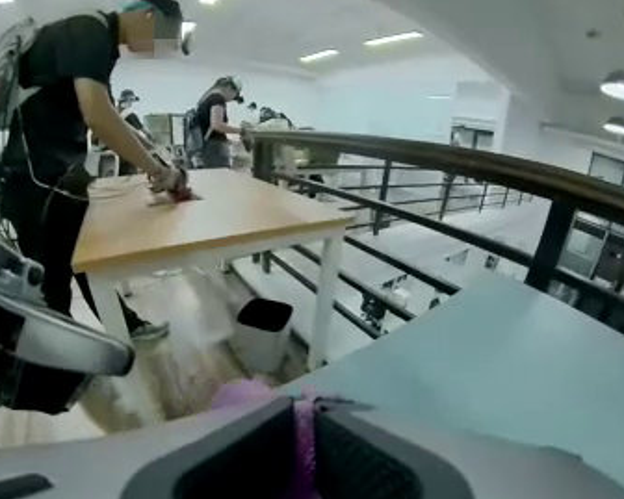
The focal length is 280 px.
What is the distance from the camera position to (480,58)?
2544 millimetres

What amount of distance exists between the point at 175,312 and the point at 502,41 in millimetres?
4122

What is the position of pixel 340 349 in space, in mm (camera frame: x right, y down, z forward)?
(140, 482, 1297)

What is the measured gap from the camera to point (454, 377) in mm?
301

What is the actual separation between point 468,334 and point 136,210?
37.21 inches

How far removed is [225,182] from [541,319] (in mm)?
1279

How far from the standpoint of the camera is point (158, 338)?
1316 millimetres

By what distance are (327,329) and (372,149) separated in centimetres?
71.0

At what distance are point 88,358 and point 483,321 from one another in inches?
19.91

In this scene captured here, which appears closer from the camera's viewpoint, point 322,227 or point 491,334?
point 491,334

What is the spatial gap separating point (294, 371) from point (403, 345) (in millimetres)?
980

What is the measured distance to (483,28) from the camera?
219.9 centimetres

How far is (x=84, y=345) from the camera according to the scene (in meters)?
0.15

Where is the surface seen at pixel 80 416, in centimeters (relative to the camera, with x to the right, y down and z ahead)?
(-95.9, 69.4, 85.0)

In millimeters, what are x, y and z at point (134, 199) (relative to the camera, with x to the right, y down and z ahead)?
(-665, -192, 939)

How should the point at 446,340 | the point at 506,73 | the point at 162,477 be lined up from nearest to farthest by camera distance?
the point at 162,477, the point at 446,340, the point at 506,73

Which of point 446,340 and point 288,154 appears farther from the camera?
point 288,154

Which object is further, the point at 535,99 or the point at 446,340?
the point at 535,99

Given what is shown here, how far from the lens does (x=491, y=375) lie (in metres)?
0.30

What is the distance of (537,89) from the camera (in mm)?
3388

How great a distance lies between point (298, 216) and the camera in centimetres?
87.1

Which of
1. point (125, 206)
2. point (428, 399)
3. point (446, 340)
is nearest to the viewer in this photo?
point (428, 399)

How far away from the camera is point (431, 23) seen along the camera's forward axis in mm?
2015
